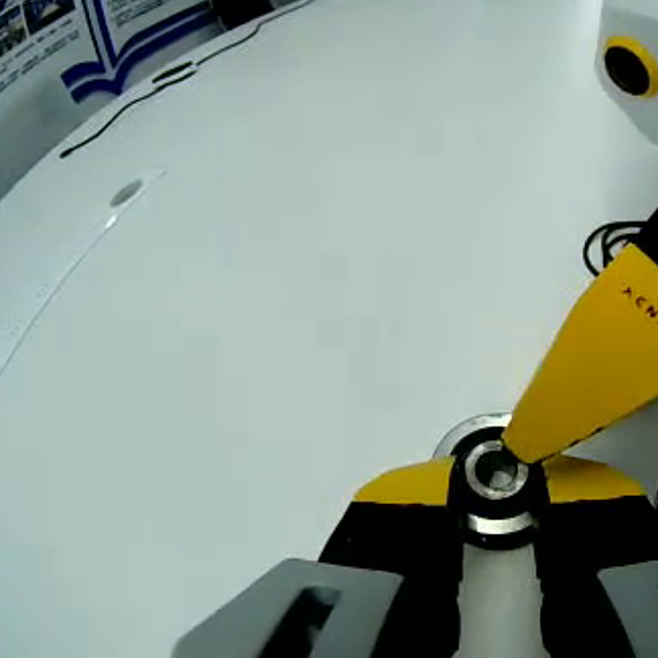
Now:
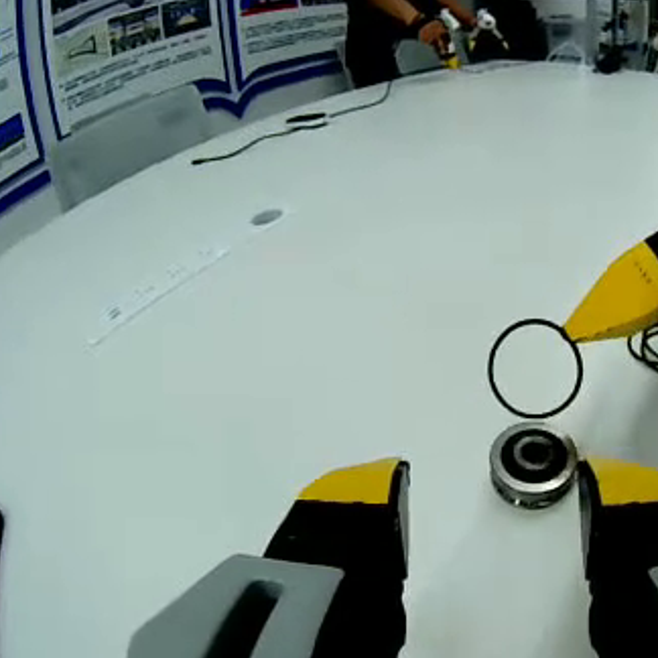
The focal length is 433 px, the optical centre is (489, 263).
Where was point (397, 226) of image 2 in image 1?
[267, 166]
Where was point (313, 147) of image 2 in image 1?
[181, 103]
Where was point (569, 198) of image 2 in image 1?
[471, 93]
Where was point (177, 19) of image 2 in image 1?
[40, 12]
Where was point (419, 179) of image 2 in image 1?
[292, 106]
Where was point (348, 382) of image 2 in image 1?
[227, 395]
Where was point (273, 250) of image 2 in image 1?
[133, 233]
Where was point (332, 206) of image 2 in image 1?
[195, 161]
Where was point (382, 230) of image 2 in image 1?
[251, 175]
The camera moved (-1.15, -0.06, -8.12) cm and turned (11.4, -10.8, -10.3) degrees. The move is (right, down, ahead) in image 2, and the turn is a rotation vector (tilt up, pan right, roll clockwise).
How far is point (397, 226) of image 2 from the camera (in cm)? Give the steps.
Same point in image 1: (267, 166)
Lens distortion: too large to triangulate
Estimated depth: about 42.6 cm
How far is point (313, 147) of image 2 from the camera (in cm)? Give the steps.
Same point in image 1: (181, 103)
Lens distortion: too large to triangulate
Estimated depth: about 70.1 cm
